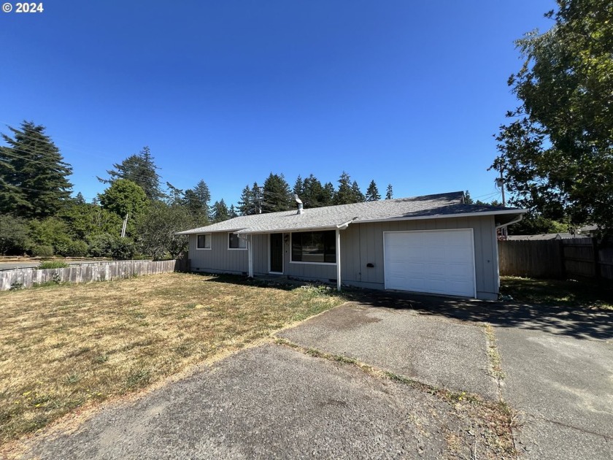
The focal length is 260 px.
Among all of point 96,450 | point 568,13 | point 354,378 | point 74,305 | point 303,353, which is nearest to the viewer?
point 96,450

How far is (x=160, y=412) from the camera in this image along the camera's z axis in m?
2.46

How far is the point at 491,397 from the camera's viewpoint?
267 centimetres

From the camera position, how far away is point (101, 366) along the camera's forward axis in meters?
3.44

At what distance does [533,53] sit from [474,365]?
13.9m

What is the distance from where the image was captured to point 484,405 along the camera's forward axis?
2541 millimetres

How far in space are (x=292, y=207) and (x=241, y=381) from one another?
46113mm

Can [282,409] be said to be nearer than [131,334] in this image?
Yes

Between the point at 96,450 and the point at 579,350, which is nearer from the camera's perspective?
the point at 96,450

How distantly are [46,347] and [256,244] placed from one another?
28.5 ft

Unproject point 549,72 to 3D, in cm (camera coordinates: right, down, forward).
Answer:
(866, -561, 934)

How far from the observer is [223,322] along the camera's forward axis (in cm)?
536

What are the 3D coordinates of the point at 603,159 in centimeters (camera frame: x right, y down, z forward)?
(869, -206, 766)

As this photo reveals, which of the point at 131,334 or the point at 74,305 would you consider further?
the point at 74,305

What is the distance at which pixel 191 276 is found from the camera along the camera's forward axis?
13.2m

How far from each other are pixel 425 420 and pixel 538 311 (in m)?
5.82

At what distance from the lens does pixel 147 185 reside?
50031mm

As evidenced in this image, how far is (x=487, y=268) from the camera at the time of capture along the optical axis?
7.29 meters

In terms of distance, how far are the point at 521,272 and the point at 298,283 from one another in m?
10.9

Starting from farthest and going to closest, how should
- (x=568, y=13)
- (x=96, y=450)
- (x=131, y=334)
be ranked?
(x=568, y=13) > (x=131, y=334) > (x=96, y=450)

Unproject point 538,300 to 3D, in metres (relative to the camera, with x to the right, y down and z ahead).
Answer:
(6.37, 1.93, 7.19)

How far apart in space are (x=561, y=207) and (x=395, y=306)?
30.1ft

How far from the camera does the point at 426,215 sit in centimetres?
781
